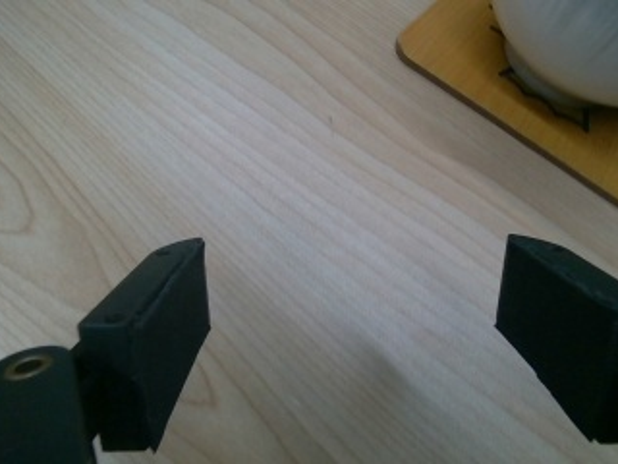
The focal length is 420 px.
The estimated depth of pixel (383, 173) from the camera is 158 millimeters.
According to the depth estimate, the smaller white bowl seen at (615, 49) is 135 millimeters from the camera.
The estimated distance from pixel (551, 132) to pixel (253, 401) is 161 millimeters.
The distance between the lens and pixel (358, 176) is 156 millimeters.
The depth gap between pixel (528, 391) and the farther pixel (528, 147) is 45 millimeters.
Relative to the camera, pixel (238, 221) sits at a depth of 140 millimeters.
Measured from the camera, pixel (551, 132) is 177 millimeters away.
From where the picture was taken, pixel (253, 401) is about 118 millimeters away.
